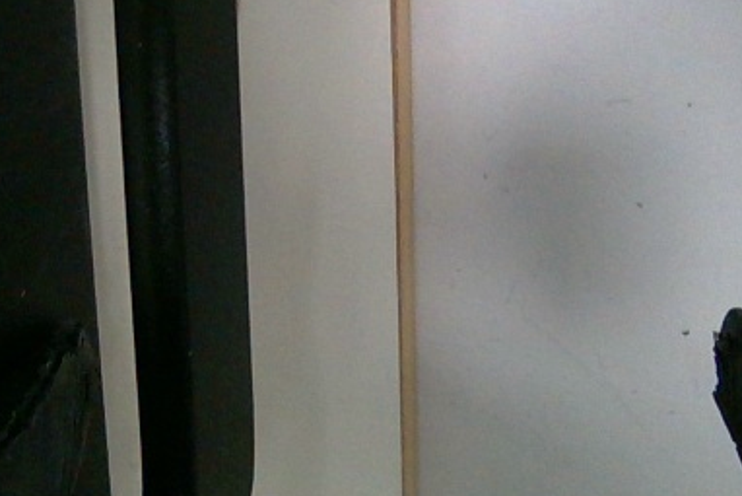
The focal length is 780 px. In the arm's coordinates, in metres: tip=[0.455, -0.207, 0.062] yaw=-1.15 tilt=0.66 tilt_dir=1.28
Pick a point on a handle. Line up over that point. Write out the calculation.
Handle: at (177, 164)
Going straight down, the gripper lands at: (577, 195)
Offset right in the picture ≈ -0.012 m
Offset up in the picture ≈ 0.022 m
Picture right, in the arm's axes = (cos(yaw), sin(yaw)) = (cos(-1.15), sin(-1.15)) = (0.408, -0.913)
Picture up, in the arm's axes = (-sin(yaw), cos(yaw)) = (0.913, 0.408)
Move = offset right × picture right + offset up × picture up = -0.012 × (0.408, -0.913) + 0.022 × (0.913, 0.408) = (0.015, 0.020) m
Target = tip + move = (0.455, -0.207) + (0.015, 0.020) = (0.470, -0.187) m
Distance to move = √(0.015² + 0.020²) = 0.025 m
Lined up to begin with (within 0.02 m)? 0.025 ≥ 0.02, so no
